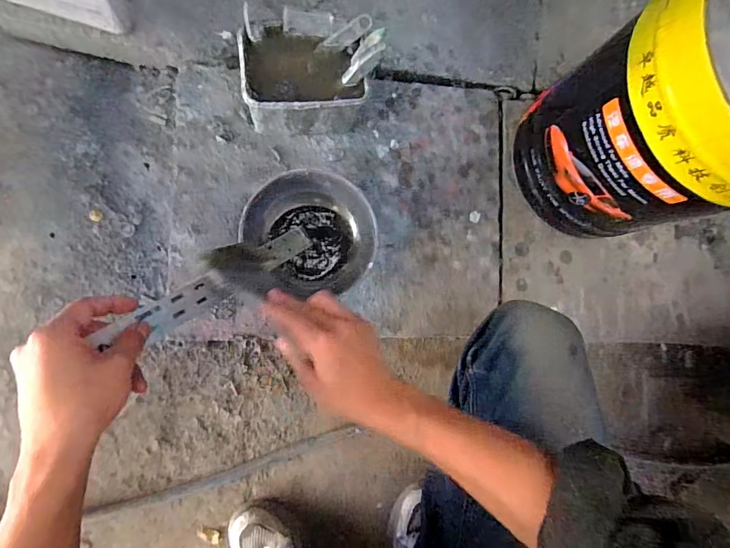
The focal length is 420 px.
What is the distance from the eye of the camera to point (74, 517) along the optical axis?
0.276m

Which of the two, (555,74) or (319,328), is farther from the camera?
(555,74)

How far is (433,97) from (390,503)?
0.642 metres

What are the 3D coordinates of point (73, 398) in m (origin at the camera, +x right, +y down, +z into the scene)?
(-0.197, 0.084, 0.282)

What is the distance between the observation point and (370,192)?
0.620 meters

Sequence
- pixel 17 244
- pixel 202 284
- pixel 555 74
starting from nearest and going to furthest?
pixel 202 284, pixel 17 244, pixel 555 74

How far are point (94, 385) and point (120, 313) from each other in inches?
3.12

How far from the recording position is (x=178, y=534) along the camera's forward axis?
619mm

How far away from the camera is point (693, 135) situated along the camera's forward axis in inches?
15.12

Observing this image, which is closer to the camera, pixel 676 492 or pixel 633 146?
pixel 633 146

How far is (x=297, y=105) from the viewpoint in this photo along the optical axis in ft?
1.665

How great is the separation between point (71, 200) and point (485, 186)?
0.617 m

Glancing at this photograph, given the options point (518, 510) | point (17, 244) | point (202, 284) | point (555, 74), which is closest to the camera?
point (518, 510)

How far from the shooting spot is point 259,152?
0.593 m

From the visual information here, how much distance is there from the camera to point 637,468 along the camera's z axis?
72.6 centimetres

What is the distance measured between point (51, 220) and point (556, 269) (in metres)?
0.763

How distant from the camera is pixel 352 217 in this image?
57.8cm

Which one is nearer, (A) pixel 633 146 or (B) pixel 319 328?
(B) pixel 319 328

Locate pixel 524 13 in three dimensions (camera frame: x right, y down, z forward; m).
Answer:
(0.265, -0.433, 0.695)

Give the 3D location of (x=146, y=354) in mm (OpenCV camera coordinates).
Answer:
(-322, 119, 615)

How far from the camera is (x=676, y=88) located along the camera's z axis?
37.8 cm

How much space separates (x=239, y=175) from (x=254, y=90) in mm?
131

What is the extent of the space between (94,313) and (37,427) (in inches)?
3.61
